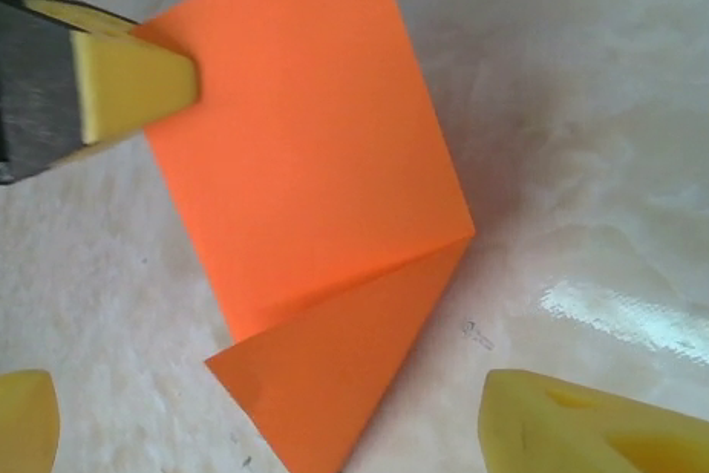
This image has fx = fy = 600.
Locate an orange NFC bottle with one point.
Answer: not in frame
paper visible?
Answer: yes
